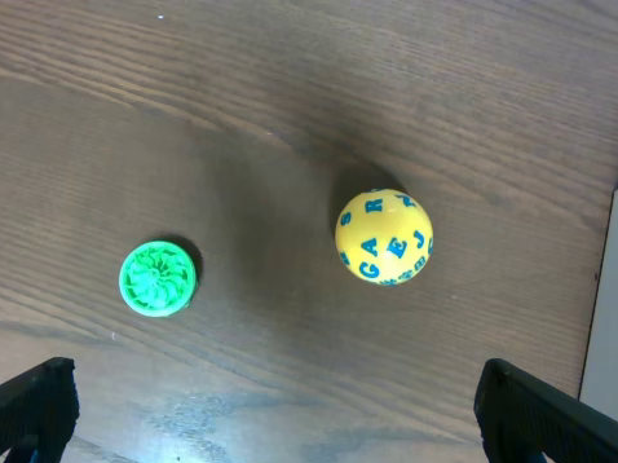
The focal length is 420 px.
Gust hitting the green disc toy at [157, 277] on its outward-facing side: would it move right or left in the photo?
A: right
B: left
A

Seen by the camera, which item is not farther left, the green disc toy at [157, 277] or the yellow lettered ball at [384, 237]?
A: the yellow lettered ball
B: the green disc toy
A

